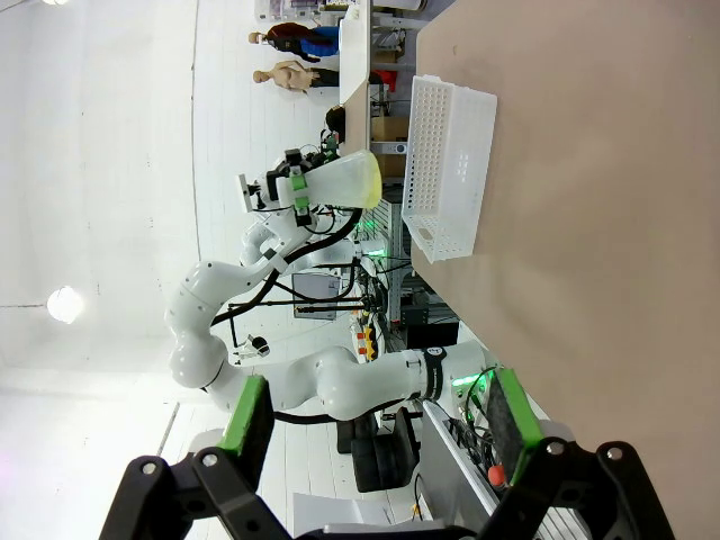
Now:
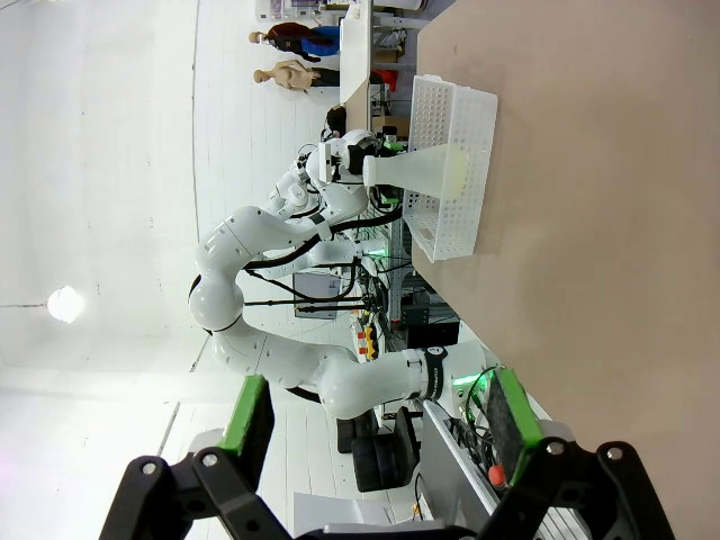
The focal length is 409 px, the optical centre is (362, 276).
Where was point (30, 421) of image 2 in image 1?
[30, 421]
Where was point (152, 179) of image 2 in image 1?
[152, 179]
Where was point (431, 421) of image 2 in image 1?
[430, 422]
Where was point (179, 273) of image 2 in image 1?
[179, 273]
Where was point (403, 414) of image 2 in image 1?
[402, 415]
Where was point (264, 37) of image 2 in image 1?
[264, 38]
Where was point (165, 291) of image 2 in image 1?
[165, 292]
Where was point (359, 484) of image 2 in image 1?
[359, 484]
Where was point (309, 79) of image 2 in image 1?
[309, 79]
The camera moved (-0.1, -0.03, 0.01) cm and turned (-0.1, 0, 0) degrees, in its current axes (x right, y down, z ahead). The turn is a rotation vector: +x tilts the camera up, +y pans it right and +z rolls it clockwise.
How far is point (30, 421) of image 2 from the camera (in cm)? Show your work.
In image 1: (30, 421)
Lens distortion: too large to triangulate
Estimated depth: about 293.2 cm
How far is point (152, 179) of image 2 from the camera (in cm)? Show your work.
In image 1: (152, 179)
Lens distortion: too large to triangulate
Estimated depth: about 410.1 cm
